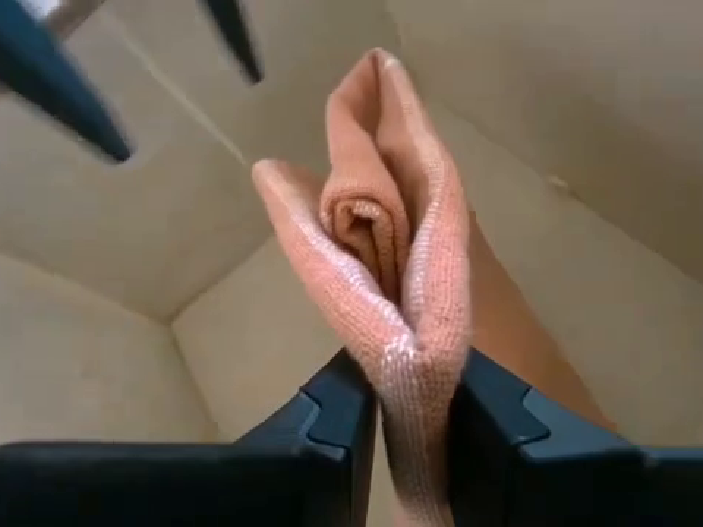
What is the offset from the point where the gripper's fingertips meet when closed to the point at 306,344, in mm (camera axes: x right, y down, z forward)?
(-43, 35, 213)

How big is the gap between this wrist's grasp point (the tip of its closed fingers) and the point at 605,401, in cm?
18.4

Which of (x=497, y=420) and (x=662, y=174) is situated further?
(x=662, y=174)

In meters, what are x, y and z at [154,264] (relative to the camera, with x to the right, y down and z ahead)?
(-0.136, 0.001, 0.330)

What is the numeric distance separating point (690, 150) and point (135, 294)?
335mm

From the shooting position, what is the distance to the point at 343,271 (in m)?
0.09

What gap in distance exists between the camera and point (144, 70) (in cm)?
24.6

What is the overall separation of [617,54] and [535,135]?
89 mm

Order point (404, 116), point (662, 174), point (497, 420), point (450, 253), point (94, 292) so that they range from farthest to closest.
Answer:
point (94, 292) > point (662, 174) > point (404, 116) > point (450, 253) > point (497, 420)

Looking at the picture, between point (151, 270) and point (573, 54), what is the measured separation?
285 mm

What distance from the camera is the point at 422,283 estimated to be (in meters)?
0.08

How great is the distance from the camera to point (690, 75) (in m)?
0.17

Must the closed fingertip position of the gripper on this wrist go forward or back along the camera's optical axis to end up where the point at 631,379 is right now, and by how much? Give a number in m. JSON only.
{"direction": "forward", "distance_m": 0.130}

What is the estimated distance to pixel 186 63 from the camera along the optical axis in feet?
0.83

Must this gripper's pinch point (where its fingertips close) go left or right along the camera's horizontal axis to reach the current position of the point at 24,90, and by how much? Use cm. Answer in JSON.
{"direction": "left", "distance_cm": 9.5}

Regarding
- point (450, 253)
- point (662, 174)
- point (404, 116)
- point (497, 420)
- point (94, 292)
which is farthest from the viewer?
point (94, 292)

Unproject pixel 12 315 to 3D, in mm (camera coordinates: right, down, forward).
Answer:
(-180, 28, 253)

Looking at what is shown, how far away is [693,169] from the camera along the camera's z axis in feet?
0.65

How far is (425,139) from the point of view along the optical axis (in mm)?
110

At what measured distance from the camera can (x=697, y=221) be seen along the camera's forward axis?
0.718 feet

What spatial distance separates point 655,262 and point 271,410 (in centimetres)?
24.9

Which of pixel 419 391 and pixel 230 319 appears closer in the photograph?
pixel 419 391

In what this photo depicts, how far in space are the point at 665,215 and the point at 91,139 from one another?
251 millimetres

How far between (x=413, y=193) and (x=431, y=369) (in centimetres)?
4.4

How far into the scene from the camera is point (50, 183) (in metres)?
0.26

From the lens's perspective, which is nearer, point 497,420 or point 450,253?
point 497,420

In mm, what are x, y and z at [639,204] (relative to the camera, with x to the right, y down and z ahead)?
(150, -31, 243)
